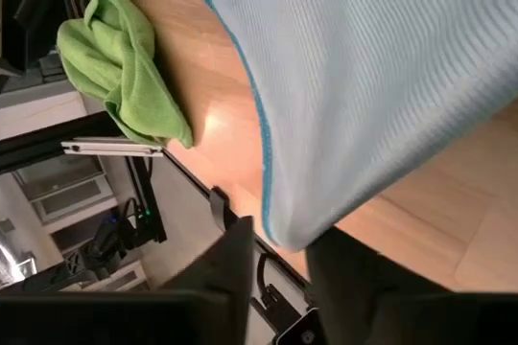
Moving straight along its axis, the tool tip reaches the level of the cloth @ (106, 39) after 26.6 cm.
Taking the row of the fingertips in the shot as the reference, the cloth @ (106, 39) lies above it.
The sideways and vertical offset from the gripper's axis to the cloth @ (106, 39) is 16.4 cm to the left and 7.6 cm up.
